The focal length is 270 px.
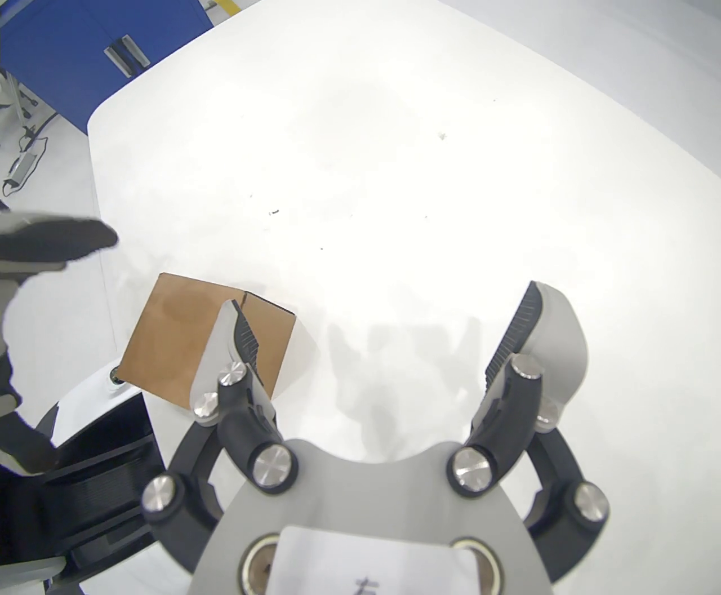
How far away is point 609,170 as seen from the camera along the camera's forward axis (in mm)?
258

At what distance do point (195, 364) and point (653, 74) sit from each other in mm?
2014

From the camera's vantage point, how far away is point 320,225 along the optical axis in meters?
0.287

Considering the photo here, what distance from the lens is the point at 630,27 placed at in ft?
4.135

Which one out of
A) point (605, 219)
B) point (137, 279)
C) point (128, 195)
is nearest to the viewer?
point (605, 219)

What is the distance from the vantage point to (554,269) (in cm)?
23.6

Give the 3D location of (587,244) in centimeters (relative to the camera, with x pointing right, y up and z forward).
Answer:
(19.4, 3.6, 23.8)

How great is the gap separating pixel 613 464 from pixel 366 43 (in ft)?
1.822

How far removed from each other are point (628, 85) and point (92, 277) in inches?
106.03

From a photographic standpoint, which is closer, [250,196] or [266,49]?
[250,196]

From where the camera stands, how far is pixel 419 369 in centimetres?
22.5

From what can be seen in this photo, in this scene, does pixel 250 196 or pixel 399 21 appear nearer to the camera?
pixel 250 196

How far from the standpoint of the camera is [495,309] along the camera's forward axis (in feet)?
0.762

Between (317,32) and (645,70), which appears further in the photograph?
(645,70)

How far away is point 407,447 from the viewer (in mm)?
207

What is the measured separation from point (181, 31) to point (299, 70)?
3.128 ft

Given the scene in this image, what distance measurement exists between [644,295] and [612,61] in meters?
1.741

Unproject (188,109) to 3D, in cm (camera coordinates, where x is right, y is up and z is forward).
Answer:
(-28.5, 27.2, 39.3)

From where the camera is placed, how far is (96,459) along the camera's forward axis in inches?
22.00

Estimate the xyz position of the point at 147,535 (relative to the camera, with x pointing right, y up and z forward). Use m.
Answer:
(-0.570, -0.636, 0.593)

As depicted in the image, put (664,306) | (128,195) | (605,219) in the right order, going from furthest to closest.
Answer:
(128,195), (605,219), (664,306)

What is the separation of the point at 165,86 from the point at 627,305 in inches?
27.77

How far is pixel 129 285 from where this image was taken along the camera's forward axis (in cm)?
29.7
